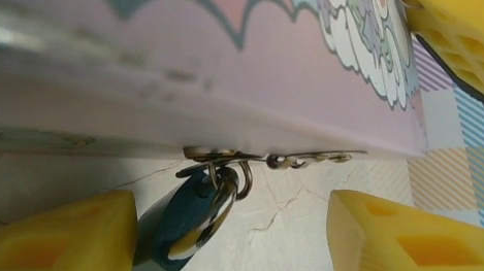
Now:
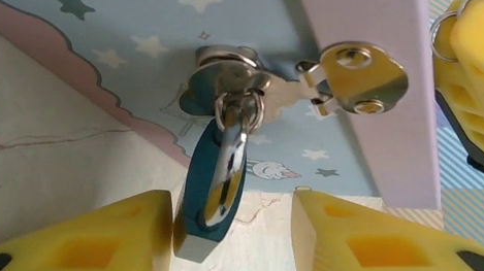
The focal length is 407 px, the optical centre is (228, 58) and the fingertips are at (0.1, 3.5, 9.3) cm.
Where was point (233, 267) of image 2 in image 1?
out of view
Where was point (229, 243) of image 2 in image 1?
[248, 254]
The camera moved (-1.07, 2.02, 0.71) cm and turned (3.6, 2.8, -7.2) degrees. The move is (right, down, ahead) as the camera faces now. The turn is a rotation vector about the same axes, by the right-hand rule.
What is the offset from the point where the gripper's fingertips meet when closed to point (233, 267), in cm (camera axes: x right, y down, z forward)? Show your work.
Match in image 1: out of view, so can't triangulate
Estimated depth: about 15.5 cm
Right of the camera = (x - centre x) * depth / focal length = (233 - 228) * 15.5 / 407 = 0.2 cm
Down from the camera = (y - centre y) * depth / focal length = (267 - 58) * 15.5 / 407 = 8.0 cm
From the fingertips = (right, down, depth) - fingertips = (0.2, 8.0, 15.5) - (0.1, 3.5, 9.3) = (0.1, 4.5, 6.2) cm
Between the fingers? no
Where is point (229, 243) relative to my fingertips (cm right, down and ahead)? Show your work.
Match in image 1: (248, 254)
Lens distortion: small
With the camera's turn undone = (248, 254) rotated by (-3.6, -2.8, 7.2) degrees = (201, 286)
Parallax in y = 286 - 243 = 43 px
Pixels from centre = 286 - 58 = 228 px
Depth = (focal length * move down - pixels from centre * move ahead) / parallax = (407 * 2.02 - 228 * 0.71) / 43 = (822.14 - 161.88) / 43 = 660.26 / 43 = 15.4 cm
Right of the camera = (x - centre x) * depth / focal length = (229 - 228) * 15.4 / 407 = 0.0 cm
Down from the camera = (y - centre y) * depth / focal length = (243 - 58) * 15.4 / 407 = 7.0 cm
From the fingertips = (right, down, depth) - fingertips = (0.0, 7.0, 15.4) - (0.1, 3.5, 9.3) = (-0.1, 3.5, 6.1) cm
Between the fingers? no
